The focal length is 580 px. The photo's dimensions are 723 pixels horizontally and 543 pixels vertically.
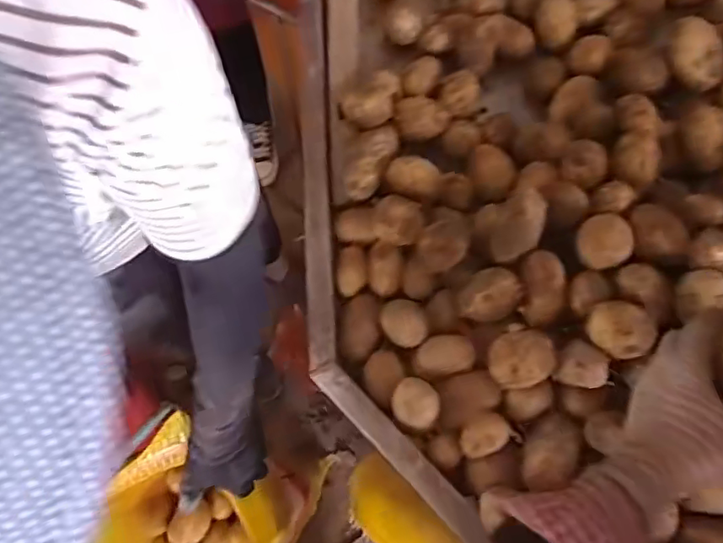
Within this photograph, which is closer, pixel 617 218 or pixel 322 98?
pixel 617 218

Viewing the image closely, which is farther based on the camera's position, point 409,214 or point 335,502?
point 335,502

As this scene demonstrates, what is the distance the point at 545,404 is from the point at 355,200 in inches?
11.50

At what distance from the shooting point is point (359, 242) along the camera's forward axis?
25.05 inches

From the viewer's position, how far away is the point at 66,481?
0.138m

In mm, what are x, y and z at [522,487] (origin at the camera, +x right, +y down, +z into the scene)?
(147, 197, 526)

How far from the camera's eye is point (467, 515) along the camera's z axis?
50.2 centimetres

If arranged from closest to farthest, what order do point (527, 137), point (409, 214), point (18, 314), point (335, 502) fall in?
point (18, 314)
point (409, 214)
point (527, 137)
point (335, 502)

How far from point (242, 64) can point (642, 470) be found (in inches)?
50.84

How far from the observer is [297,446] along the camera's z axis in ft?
4.259

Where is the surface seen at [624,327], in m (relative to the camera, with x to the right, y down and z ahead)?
(0.229, 0.049, 0.500)

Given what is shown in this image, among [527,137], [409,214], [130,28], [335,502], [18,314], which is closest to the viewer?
[18,314]

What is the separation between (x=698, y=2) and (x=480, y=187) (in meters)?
0.347

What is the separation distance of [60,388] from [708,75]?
0.692 meters

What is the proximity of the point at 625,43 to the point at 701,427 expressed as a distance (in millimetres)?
508

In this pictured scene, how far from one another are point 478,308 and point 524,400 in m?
0.097

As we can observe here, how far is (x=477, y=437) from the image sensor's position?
0.531 meters

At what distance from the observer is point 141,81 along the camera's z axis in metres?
0.252

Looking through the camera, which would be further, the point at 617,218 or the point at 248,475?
the point at 248,475

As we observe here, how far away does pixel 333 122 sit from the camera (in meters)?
0.688

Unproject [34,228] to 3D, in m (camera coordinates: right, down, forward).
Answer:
(-0.073, -0.010, 0.129)

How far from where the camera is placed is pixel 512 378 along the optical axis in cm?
52.6

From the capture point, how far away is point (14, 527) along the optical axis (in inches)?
5.29
